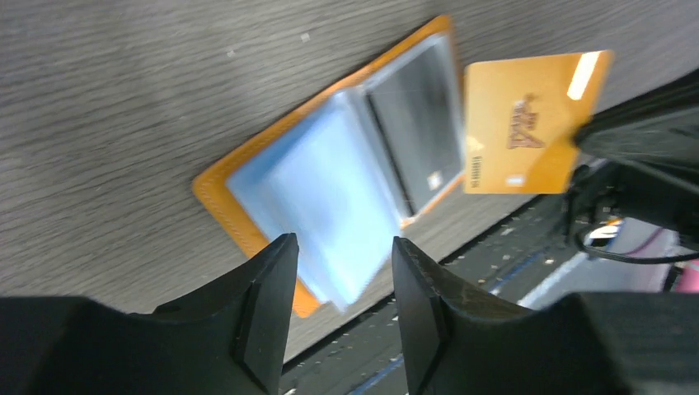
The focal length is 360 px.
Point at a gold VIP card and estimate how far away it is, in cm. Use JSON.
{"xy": [530, 98], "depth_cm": 15.6}
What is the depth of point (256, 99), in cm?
15.6
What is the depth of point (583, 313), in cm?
3.4
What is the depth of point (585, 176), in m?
0.355
